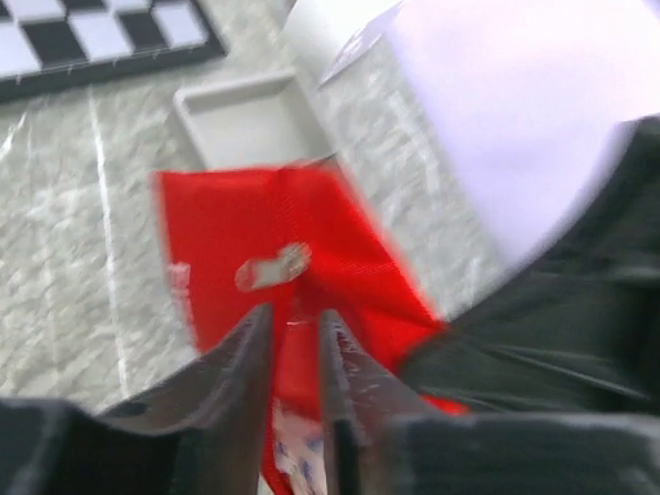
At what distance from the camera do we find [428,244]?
575 mm

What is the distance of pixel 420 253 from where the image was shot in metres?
0.56

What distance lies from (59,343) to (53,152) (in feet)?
0.43

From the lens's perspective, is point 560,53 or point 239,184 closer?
point 239,184

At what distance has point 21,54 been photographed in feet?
1.07

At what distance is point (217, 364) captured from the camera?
0.332 ft

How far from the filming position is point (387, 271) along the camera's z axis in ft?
0.54

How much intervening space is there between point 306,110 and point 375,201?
0.12 metres

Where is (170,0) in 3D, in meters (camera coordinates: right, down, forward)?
(-0.132, -0.205, 0.416)

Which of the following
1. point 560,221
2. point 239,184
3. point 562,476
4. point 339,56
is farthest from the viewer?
point 560,221

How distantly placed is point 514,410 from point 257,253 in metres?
0.11

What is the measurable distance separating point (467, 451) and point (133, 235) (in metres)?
0.36

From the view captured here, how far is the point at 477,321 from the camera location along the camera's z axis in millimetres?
172

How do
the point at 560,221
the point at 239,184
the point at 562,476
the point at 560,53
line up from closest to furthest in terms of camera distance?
the point at 562,476
the point at 239,184
the point at 560,53
the point at 560,221

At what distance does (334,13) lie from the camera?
1.500 feet

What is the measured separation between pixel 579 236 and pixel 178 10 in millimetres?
380

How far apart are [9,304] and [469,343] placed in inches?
10.86

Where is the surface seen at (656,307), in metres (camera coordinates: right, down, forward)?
(0.098, 0.018, 0.152)

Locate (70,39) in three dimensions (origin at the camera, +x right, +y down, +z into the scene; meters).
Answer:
(-0.184, -0.147, 0.352)

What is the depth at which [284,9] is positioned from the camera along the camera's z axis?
50.1cm

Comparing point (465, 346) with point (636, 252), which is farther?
point (465, 346)

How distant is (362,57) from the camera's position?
59.4cm

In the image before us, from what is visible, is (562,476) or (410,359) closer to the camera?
(562,476)
